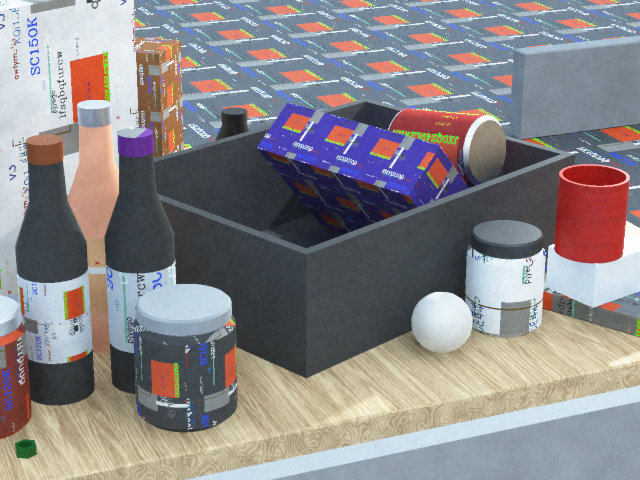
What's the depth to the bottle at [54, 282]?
Roughly 1.25 metres.
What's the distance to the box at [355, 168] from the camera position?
Roughly 1.49 metres.
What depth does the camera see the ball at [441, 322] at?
Roughly 1.36 metres.
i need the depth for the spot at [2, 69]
Roughly 1.39 metres.
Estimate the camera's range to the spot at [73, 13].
Roughly 1.44 metres.
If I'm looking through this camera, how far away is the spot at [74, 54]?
Roughly 1.45 metres.
